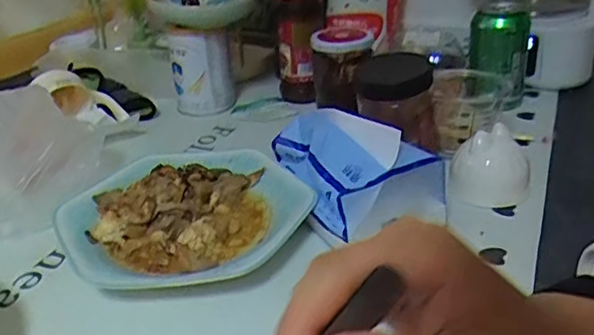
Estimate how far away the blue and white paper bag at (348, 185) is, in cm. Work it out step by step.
Edges: (277, 160), (445, 160)
Real size ≈ 14.0 cm
Size in the image = 445 - 277 = 168 px
Focal length ≈ 580 px
Depth = focal length · real size / size in the image = 580 · 14.0 / 168 = 48.3 cm
